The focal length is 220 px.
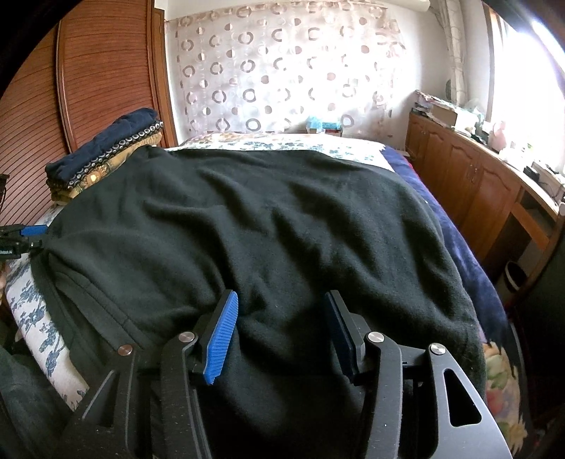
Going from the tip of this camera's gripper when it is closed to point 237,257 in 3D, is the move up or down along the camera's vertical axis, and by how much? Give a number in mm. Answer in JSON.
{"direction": "up", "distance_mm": 26}

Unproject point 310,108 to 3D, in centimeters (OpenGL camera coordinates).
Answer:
(26.2, 120.1, -175.7)

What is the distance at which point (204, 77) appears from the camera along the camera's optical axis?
5.152 ft

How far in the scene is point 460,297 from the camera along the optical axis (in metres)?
0.099

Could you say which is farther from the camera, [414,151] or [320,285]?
[414,151]

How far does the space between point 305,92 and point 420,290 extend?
2.057 metres

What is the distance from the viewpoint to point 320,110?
175.7 centimetres

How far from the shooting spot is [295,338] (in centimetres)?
10.7

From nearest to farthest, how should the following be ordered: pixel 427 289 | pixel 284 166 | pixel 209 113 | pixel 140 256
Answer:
1. pixel 427 289
2. pixel 140 256
3. pixel 284 166
4. pixel 209 113

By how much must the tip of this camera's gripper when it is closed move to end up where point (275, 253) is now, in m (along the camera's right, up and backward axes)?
(-0.005, 0.028, -0.017)

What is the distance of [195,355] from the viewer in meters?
0.069

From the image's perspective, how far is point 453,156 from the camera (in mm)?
1089

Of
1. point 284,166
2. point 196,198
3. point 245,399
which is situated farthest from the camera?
point 284,166

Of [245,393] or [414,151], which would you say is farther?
[414,151]

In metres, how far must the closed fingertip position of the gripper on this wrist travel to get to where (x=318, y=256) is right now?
0.035

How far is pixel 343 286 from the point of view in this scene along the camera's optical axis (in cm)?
12.2

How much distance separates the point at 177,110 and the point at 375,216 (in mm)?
2365

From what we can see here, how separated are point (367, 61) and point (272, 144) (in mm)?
1249

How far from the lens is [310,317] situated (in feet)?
0.377

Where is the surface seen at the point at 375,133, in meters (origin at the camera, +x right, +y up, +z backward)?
(0.884, 1.012, -1.787)

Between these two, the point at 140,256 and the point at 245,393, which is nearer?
the point at 245,393

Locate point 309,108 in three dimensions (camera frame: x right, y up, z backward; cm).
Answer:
(24.6, 120.3, -175.4)

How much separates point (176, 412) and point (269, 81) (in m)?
2.142

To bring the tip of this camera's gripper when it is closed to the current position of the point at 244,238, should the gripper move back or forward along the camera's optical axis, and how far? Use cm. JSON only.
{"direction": "forward", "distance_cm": 2.6}

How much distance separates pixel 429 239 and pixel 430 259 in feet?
0.053

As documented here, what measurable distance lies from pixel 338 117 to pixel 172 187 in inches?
78.58

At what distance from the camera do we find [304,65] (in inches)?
58.24
